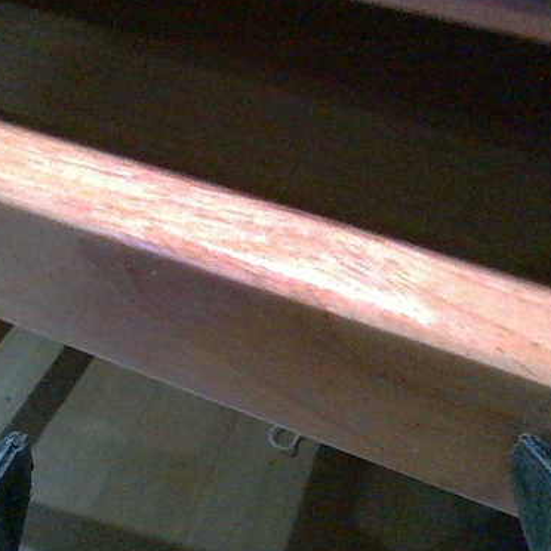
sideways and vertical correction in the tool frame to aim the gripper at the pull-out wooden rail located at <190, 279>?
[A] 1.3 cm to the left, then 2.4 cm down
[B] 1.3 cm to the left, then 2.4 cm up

[B] 1.3 cm to the left, then 2.4 cm up

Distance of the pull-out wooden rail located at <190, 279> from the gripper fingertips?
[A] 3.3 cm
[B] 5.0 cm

[A] 3.3 cm

